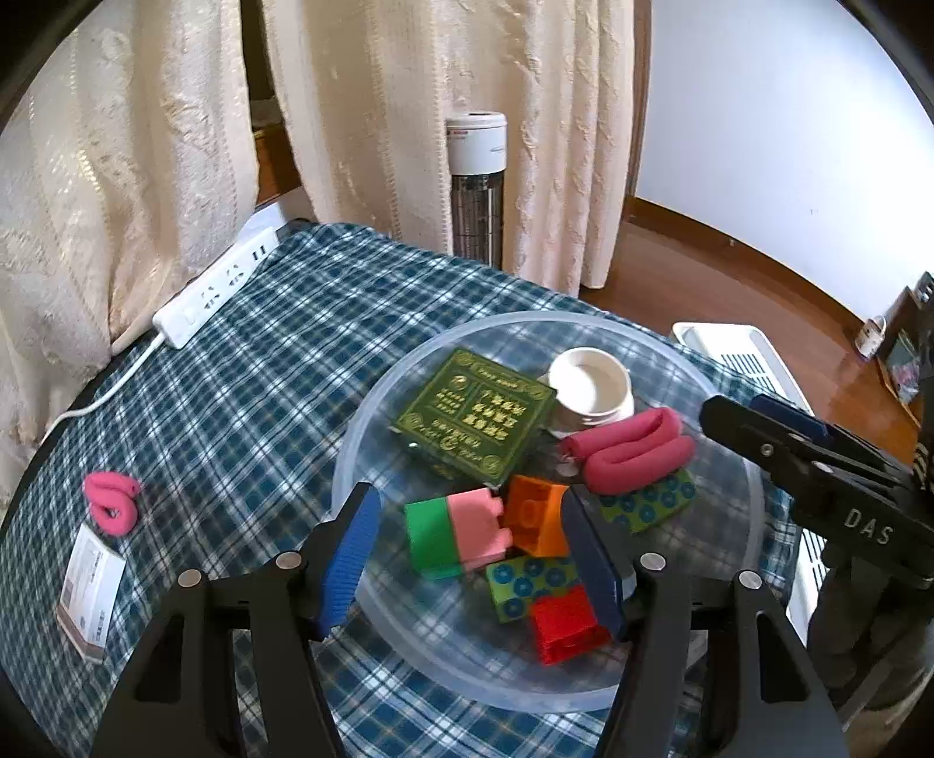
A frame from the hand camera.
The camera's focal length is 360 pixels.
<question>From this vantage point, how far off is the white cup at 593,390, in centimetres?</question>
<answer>21.5 centimetres</answer>
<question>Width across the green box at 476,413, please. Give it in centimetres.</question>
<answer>6.3 centimetres</answer>
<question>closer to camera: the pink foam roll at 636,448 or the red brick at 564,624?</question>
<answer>the red brick</answer>
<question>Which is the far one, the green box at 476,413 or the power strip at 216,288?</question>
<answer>the power strip</answer>
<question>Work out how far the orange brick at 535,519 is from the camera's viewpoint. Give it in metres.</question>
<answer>0.149 metres</answer>
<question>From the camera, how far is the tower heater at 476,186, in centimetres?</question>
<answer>51.9 centimetres</answer>
